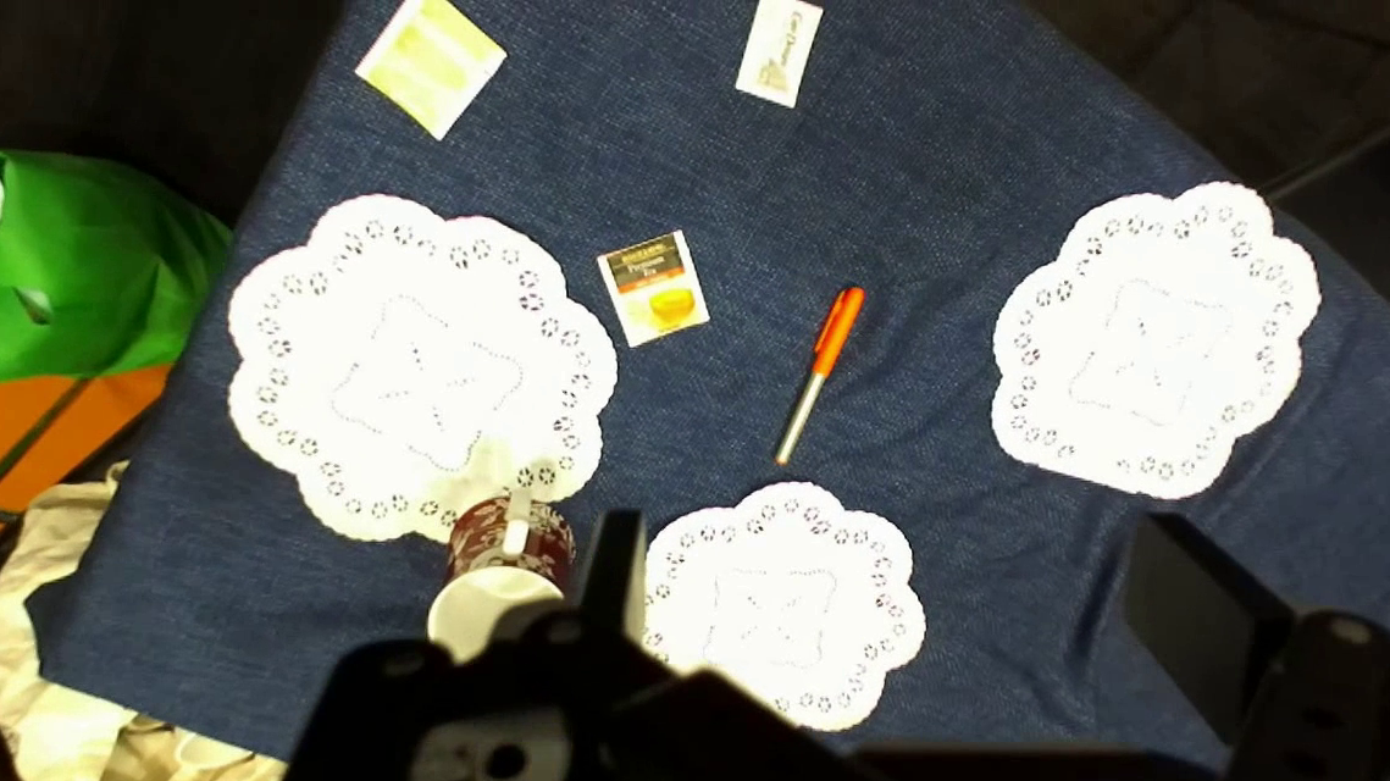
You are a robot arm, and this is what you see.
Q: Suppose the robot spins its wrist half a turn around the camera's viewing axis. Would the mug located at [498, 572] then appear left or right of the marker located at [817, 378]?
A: right
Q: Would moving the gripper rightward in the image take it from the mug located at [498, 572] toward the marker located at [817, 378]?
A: yes
